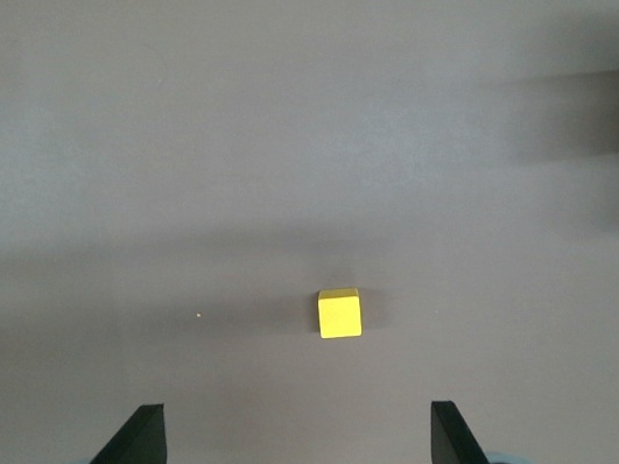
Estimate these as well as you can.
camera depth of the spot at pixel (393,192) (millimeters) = 564
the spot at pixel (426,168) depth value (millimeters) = 558
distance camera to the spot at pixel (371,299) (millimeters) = 580
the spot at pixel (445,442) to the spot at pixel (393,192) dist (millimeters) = 456
